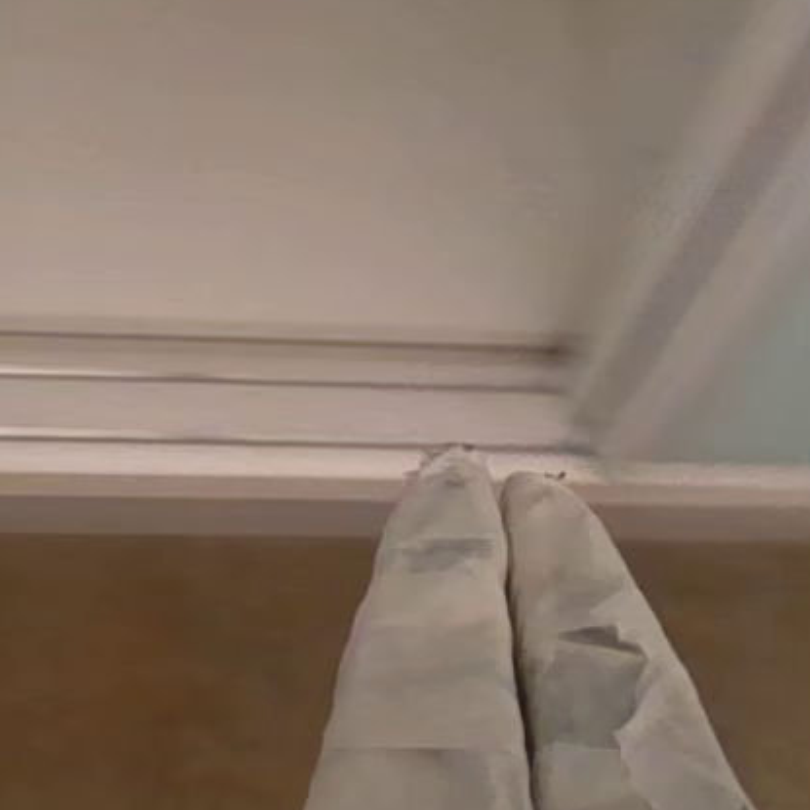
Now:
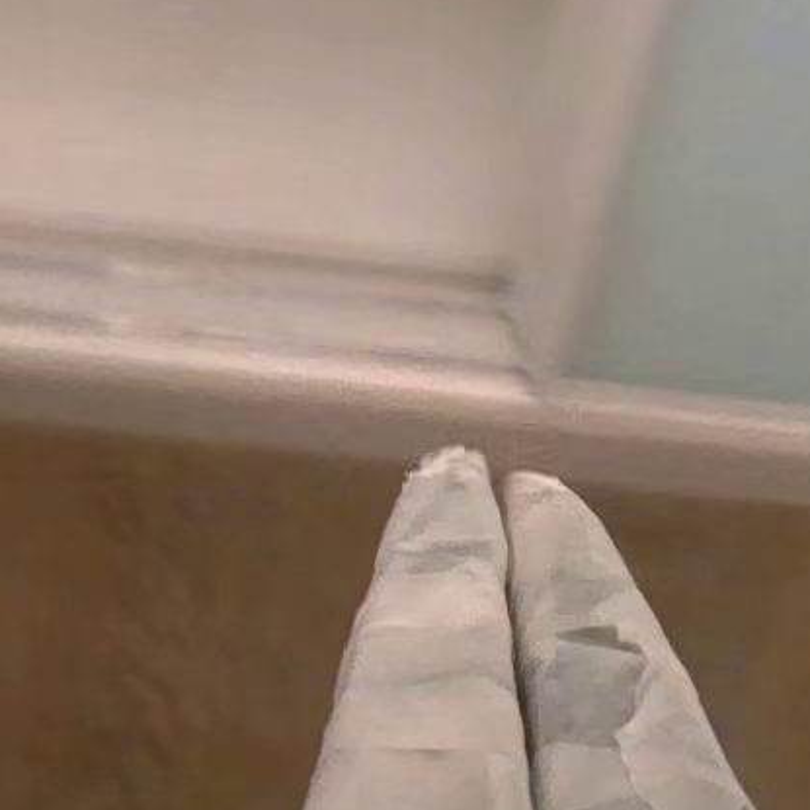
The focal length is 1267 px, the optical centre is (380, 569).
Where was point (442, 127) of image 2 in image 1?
[461, 204]
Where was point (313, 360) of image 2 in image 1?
[375, 468]
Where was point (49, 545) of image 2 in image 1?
[117, 674]
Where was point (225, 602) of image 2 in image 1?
[305, 714]
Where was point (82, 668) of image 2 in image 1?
[176, 801]
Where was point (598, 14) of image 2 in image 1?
[754, 204]
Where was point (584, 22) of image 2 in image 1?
[730, 203]
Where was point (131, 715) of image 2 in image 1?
out of view
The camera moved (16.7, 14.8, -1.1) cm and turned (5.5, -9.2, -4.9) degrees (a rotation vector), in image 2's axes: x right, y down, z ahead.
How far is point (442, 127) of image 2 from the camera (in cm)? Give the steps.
Match in image 1: (461, 204)
Lens distortion: small
Without the rotation = (461, 204) rotated by (-5.5, 9.2, 4.9) degrees = (691, 342)
Shift in x = 691 - 442 = 249 px
Pixels from centre = 691 - 380 = 311 px
Depth = (focal length * move right - pixels from centre * move ahead) / shift = (1267 * 16.7 - 311 * (-1.1)) / 249 = (21158.9 - (-342.1)) / 249 = 21501 / 249 = 86.3 cm
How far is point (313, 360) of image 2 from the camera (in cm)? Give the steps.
Match in image 1: (375, 468)
Lens distortion: small
Without the rotation = (375, 468) rotated by (-5.5, 9.2, 4.9) degrees = (583, 598)
Shift in x = 583 - 313 = 270 px
Pixels from centre = 583 - 380 = 203 px
Depth = (focal length * move right - pixels from centre * move ahead) / shift = (1267 * 16.7 - 203 * (-1.1)) / 270 = (21158.9 - (-223.3)) / 270 = 21382.2 / 270 = 79.2 cm
